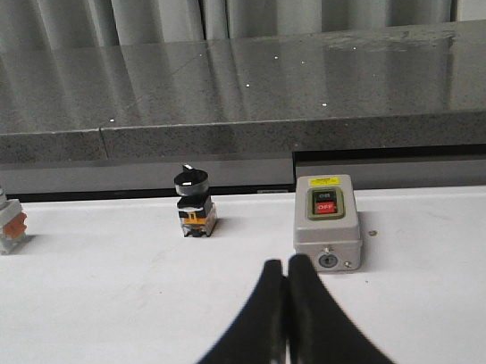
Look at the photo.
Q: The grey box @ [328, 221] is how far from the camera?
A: 382 millimeters
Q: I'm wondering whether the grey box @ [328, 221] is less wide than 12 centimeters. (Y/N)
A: Y
